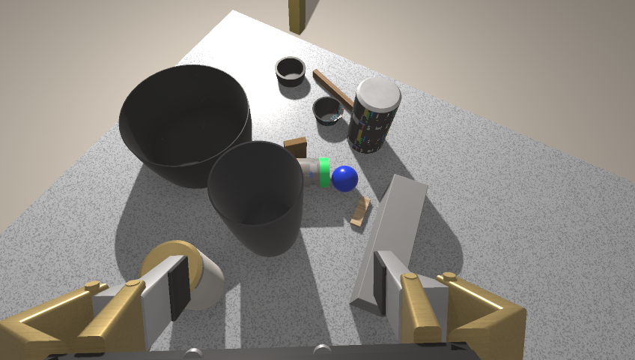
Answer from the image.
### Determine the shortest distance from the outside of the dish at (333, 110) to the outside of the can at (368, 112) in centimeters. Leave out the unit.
2

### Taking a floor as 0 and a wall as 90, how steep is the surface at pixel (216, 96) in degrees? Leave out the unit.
81

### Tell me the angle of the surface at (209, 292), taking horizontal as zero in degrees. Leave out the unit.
90

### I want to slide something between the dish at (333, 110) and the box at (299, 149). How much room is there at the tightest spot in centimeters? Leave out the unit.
6

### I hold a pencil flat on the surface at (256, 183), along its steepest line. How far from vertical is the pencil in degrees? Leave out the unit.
3

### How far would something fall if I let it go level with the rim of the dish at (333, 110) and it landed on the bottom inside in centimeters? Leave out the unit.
2

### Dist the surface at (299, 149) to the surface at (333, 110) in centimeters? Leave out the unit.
12

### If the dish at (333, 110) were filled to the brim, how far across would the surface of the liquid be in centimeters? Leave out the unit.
5

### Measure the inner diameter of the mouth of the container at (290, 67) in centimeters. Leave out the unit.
5

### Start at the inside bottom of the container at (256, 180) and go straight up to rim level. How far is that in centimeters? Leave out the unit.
16

